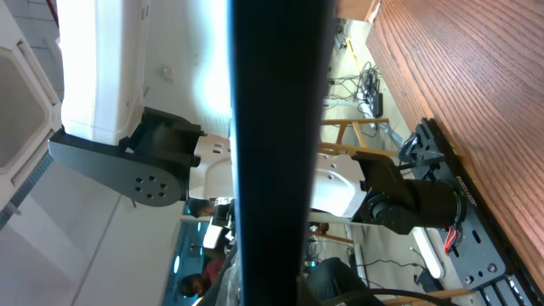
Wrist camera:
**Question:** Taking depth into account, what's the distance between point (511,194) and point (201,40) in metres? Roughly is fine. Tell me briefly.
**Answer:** Approximately 3.8 m.

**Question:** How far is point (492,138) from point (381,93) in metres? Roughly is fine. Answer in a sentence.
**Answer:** That's roughly 2.2 m.

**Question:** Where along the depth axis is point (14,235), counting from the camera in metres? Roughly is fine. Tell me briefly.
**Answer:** About 2.4 m from the camera.

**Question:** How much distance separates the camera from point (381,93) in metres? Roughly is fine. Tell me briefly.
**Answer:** Estimated at 2.4 m.

